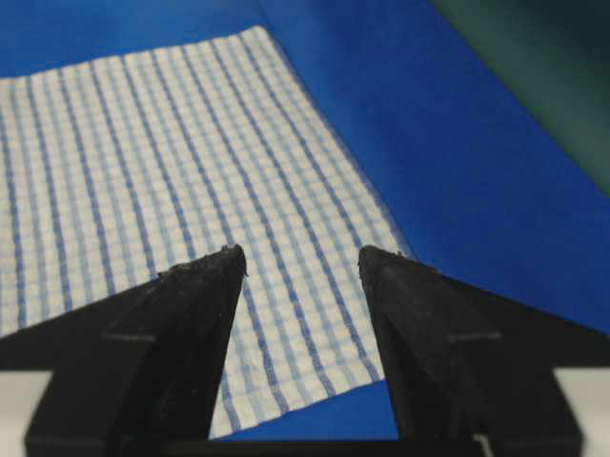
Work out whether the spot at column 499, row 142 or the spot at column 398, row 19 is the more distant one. The spot at column 398, row 19
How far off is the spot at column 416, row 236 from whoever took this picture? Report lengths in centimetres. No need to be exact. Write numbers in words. Forty-three centimetres
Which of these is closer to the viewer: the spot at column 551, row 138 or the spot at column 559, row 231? The spot at column 559, row 231
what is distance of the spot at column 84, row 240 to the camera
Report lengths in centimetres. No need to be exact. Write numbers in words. Forty-two centimetres
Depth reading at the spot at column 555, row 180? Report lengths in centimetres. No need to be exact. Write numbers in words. Forty-seven centimetres
